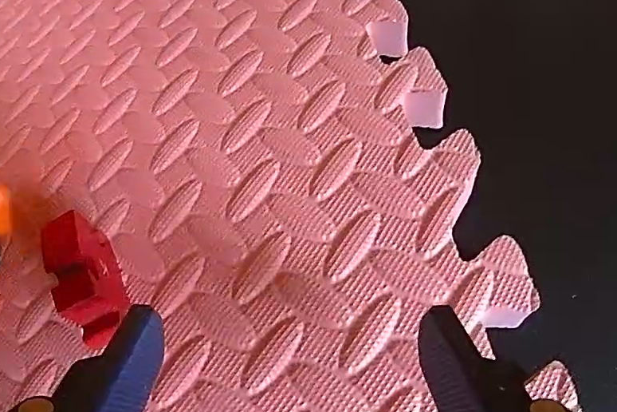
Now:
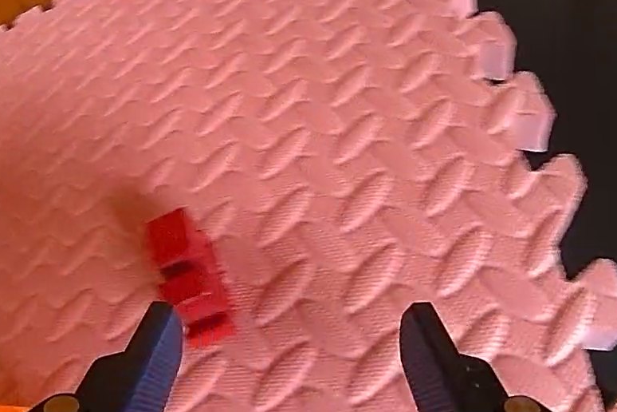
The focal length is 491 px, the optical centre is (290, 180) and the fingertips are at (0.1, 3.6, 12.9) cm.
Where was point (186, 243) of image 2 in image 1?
[78, 244]
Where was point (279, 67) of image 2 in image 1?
[172, 59]
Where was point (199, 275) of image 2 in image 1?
[92, 276]
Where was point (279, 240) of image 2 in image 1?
[171, 235]
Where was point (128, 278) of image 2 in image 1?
[33, 281]
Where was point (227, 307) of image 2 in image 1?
[123, 306]
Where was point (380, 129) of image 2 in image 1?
[271, 116]
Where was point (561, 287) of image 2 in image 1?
[458, 268]
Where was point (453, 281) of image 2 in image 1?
[344, 267]
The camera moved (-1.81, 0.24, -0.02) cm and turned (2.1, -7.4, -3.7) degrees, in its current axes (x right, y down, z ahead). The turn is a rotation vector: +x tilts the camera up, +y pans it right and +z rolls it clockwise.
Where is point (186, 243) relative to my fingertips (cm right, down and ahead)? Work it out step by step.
Same point in image 1: (78, 244)
Lens distortion: too large to triangulate
Estimated depth: about 15.8 cm
Right of the camera = (x - centre x) * depth / focal length = (186 - 290) * 15.8 / 491 = -3.3 cm
Down from the camera = (y - centre y) * depth / focal length = (243 - 180) * 15.8 / 491 = 2.0 cm
From the fingertips = (right, down, depth) - fingertips = (-3.3, 2.0, 15.8) - (0.1, 3.6, 12.9) = (-3.4, -1.6, 2.9) cm
Is that point where the fingertips would close? no
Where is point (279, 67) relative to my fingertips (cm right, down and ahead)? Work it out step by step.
Same point in image 1: (172, 59)
Lens distortion: too large to triangulate
Estimated depth: about 24.0 cm
Right of the camera = (x - centre x) * depth / focal length = (279 - 290) * 24.0 / 491 = -0.5 cm
Down from the camera = (y - centre y) * depth / focal length = (67 - 180) * 24.0 / 491 = -5.5 cm
From the fingertips = (right, down, depth) - fingertips = (-0.5, -5.5, 24.0) - (0.1, 3.6, 12.9) = (-0.6, -9.1, 11.1) cm
Is that point where the fingertips would close? no
